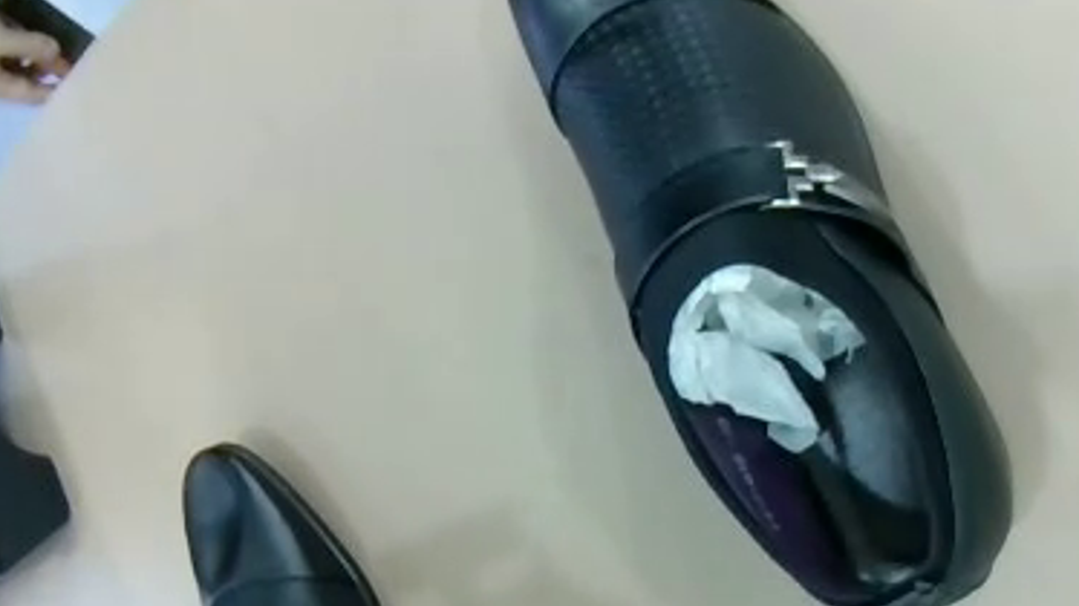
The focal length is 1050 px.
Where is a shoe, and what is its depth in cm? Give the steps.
Location: (838, 425)
Endpoints: (627, 301), (883, 189)
Apparent size = √((883 − 627)² + (301 − 189)²) = 279 px
Actual size ≈ 7.9 cm
Depth = focal length × actual size ÷ apparent size = 1050 × 7.9 ÷ 279 = 29.7 cm
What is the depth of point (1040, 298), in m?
0.331
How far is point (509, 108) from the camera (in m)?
0.394
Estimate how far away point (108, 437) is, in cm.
52.3
